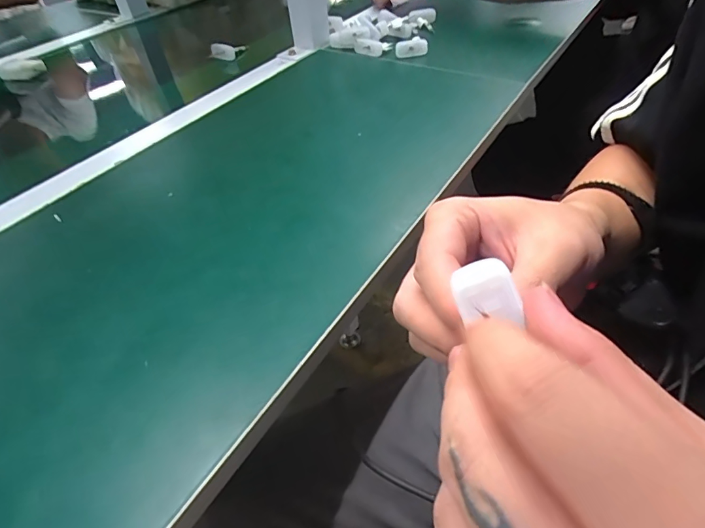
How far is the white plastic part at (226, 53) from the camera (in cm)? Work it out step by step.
Edge pixels: (210, 46), (246, 50)
Physical span ≈ 5.5 cm
Span in the image = √((246 − 210)² + (50 − 46)²) = 36 px
Focal length ≈ 420 px
Distance = focal length × physical span / span in the image = 420 × 5.5 / 36 = 64.2 cm
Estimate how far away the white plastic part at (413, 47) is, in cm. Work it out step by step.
Edge pixels: (394, 50), (428, 44)
Physical span ≈ 4.6 cm
Span in the image = √((428 − 394)² + (50 − 44)²) = 35 px
Distance = focal length × physical span / span in the image = 420 × 4.6 / 35 = 55.2 cm
